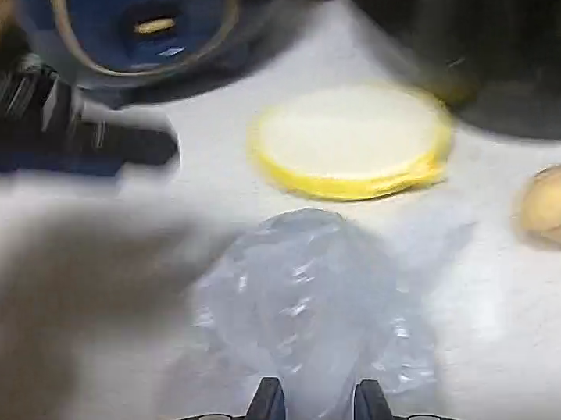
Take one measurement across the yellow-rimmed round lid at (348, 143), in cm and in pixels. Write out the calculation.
Real span ≈ 11.5 cm
Edge pixels: (252, 160), (453, 126)
Span in the image = √((453 - 252)² + (160 - 126)²) = 204 px
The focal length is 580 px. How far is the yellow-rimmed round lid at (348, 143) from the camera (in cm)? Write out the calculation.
Depth = focal length · real span / span in the image = 580 · 11.5 / 204 = 32.7 cm
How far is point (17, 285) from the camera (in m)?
0.282
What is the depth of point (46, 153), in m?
0.142
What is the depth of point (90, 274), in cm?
28.3
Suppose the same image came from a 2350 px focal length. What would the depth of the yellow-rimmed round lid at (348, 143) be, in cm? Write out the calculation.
Depth = focal length · real span / span in the image = 2350 · 11.5 / 204 = 132.5 cm
